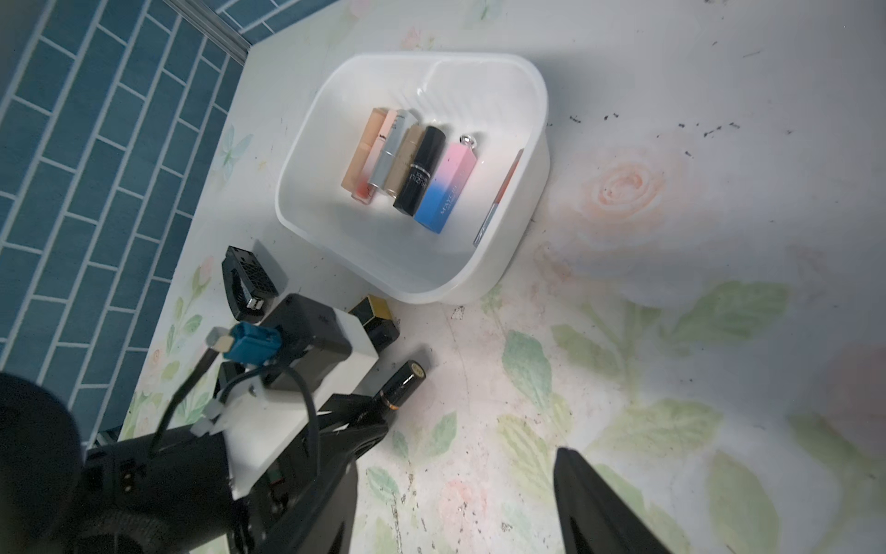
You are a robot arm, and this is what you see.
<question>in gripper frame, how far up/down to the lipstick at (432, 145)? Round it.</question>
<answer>up 3 in</answer>
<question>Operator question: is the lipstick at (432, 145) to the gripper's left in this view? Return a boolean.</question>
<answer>true</answer>
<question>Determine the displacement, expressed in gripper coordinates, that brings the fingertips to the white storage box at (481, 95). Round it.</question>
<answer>right 1 in, up 4 in and forward 9 in</answer>
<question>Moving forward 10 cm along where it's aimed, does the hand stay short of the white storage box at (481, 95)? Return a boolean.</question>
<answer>true</answer>
